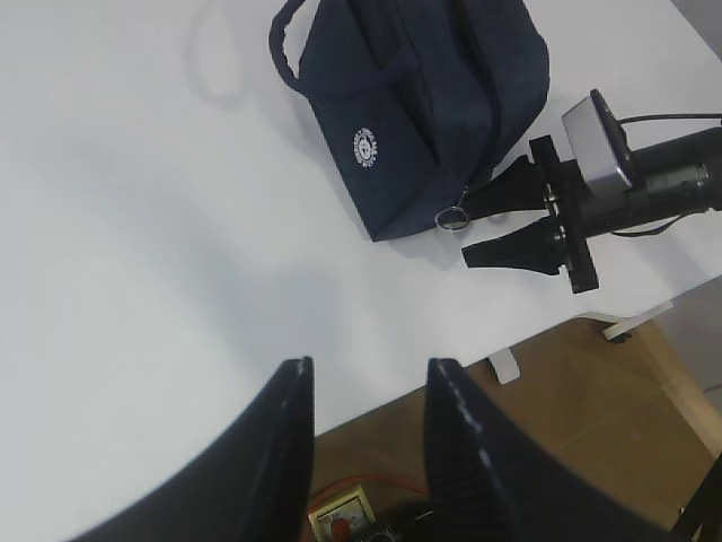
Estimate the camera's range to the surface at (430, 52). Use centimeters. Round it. 40 centimeters.
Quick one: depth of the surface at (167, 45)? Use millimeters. Around 586 millimeters.
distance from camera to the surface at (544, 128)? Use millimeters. It's 660 millimeters away.
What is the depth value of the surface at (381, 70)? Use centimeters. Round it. Estimated at 40 centimeters.
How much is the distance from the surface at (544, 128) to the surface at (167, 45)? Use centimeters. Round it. About 43 centimeters, straight-line.
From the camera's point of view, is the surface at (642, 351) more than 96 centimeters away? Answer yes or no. Yes
